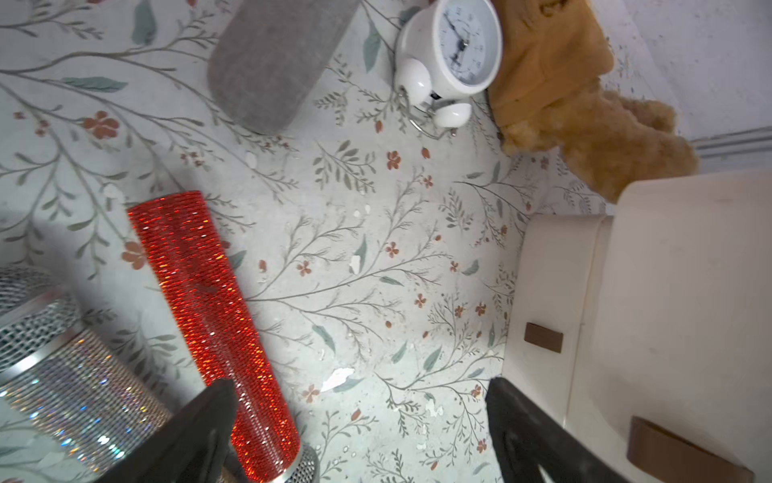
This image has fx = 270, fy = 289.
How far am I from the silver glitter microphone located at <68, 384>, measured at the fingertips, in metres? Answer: 0.171 metres
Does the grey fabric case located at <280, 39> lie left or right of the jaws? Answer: left
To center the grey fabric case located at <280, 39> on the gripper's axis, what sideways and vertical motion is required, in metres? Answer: left: 0.054 metres / up: 0.116 metres
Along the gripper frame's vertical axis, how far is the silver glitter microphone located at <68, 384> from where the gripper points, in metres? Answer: down: 0.044 metres
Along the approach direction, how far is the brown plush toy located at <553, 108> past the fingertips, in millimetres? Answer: 203 millimetres
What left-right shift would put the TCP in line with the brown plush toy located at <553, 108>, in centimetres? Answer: right: 16.7 centimetres
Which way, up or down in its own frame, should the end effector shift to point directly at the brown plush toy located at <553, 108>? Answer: up
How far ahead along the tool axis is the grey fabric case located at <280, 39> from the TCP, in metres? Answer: 0.141 metres
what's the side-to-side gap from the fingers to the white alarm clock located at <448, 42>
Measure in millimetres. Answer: right: 66 millimetres
